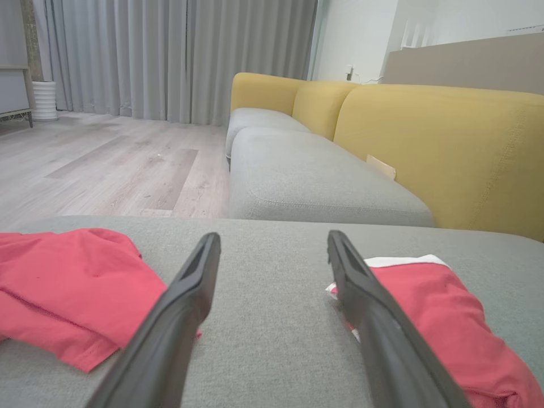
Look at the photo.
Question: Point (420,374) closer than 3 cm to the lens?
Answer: No.

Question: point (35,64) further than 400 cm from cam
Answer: No.

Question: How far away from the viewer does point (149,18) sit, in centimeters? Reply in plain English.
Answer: Looking through the camera, point (149,18) is about 317.8 cm away.

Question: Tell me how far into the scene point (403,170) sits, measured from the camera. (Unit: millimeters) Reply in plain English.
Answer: From the lens, point (403,170) is about 1021 mm away.

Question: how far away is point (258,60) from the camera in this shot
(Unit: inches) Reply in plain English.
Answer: The distance between the lens and point (258,60) is 139.6 in.

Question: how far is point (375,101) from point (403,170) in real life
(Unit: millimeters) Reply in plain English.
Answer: Point (403,170) and point (375,101) are 453 mm apart.

